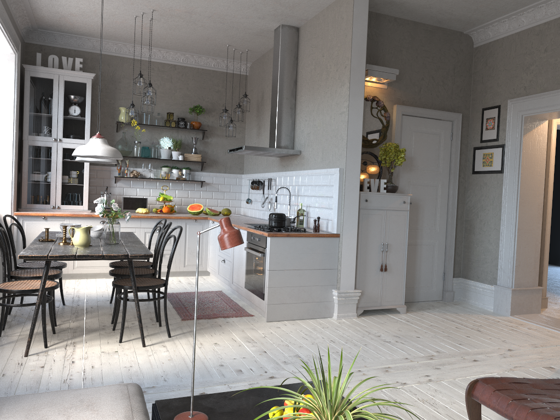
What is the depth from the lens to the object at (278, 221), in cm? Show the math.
Edges: (268, 220), (285, 220)
Real size across the view ≈ 17.4 cm
Apparent size = 285 - 268 = 17 px
Focal length ≈ 480 px
Distance = focal length · real size / apparent size = 480 · 17.4 / 17 = 491.3 cm
